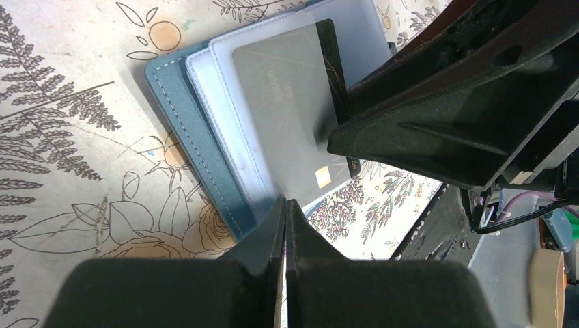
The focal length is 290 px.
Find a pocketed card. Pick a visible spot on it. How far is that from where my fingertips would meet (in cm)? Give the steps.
Where the fingertips would meet: at (286, 204), depth ~ 14.9 cm
Pocketed card: at (288, 65), depth ~ 13.4 cm
Ahead = object depth - fingertip depth = 13.4 - 14.9 = -1.5 cm
Right of the fingertips ~ 0.1 cm
Down from the fingertips ~ -6.5 cm
Straight-line distance = sqrt(ahead**2 + right**2 + down**2) = sqrt((-1.5)**2 + 0.1**2 + (-6.5)**2) = 6.7 cm
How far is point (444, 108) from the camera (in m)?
0.128
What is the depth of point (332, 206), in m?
0.186
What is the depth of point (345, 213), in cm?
19.5
